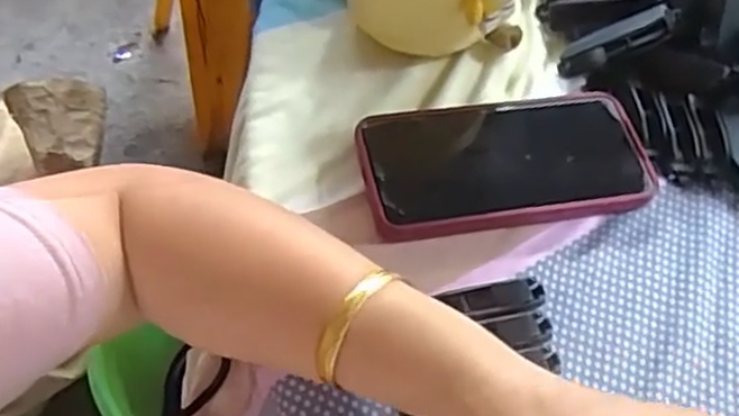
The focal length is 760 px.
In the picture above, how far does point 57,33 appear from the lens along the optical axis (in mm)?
1666

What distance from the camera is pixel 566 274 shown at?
401 millimetres

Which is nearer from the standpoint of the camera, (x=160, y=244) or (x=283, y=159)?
(x=160, y=244)

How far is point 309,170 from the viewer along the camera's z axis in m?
0.43

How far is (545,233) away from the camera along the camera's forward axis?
41.4cm

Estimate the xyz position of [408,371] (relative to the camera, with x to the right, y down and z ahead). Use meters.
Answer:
(0.015, 0.061, 0.286)

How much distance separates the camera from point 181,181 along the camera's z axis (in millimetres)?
370

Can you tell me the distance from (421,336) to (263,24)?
0.29 metres

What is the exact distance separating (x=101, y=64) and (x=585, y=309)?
147.9 cm

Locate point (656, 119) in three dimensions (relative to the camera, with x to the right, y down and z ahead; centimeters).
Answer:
(17.0, -5.2, 44.9)

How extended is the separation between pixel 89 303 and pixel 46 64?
148.2cm

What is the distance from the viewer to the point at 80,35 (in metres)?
1.67

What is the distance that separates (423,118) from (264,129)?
9.2 cm

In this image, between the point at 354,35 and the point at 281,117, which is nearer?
the point at 281,117

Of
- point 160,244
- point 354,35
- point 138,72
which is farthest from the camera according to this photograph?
point 138,72

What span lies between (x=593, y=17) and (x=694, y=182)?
125 millimetres

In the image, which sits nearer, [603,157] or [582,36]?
[603,157]

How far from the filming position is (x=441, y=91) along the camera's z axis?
464 millimetres

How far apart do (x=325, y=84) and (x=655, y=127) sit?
19.8cm

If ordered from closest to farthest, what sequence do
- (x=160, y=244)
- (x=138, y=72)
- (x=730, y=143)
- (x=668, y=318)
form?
(x=160, y=244) < (x=668, y=318) < (x=730, y=143) < (x=138, y=72)

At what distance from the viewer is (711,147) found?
17.62 inches

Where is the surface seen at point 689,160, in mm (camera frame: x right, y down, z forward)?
(187, -28, 445)

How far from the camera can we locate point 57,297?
0.31 metres
